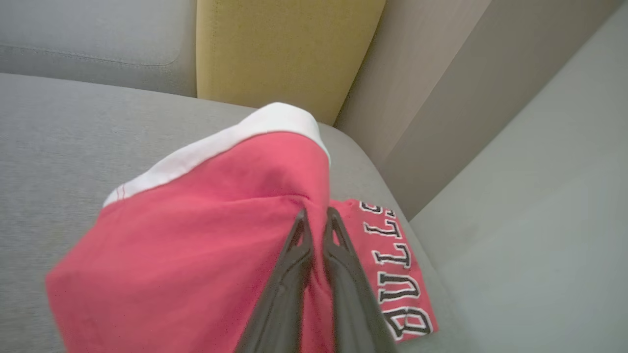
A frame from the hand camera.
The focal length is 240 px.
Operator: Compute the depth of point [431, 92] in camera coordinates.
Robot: Around 36.2 cm.
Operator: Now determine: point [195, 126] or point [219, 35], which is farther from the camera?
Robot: Point [219, 35].
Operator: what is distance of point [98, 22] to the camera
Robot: Around 43.8 cm.
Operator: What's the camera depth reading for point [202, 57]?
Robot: Around 42.9 cm.
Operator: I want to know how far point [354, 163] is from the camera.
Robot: Around 40.7 cm.
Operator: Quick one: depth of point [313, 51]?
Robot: Around 42.8 cm.
